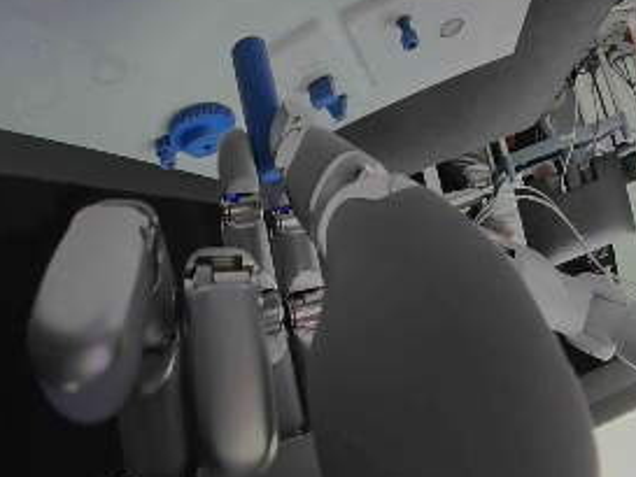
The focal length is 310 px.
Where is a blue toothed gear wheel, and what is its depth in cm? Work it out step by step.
Pixel: (196, 129)
Edge pixels: (188, 108), (201, 158)
Apparent size = sqrt((201 - 188)^2 + (158 - 108)^2) = 52 px
Physical size ≈ 4.1 cm
Distance = focal length * physical size / apparent size = 310 * 4.1 / 52 = 24.4 cm
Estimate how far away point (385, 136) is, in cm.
45.1
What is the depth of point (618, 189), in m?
1.17
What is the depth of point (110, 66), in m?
0.15
